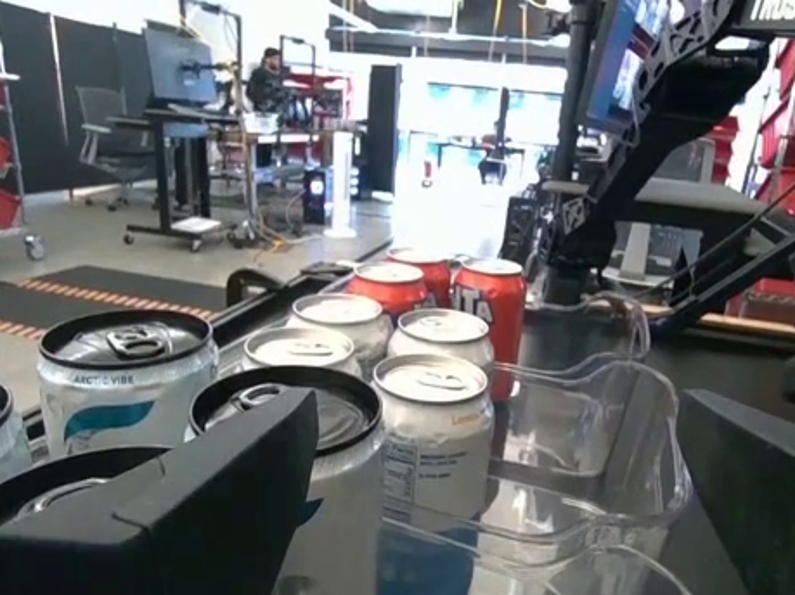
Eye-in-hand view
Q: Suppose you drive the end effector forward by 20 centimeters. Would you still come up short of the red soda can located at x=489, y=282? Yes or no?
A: Yes.
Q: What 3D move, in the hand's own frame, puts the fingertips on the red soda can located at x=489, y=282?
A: 1.6 centimeters right / 8.1 centimeters down / 36.5 centimeters forward.
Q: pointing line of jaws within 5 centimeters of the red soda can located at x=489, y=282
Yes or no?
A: No.
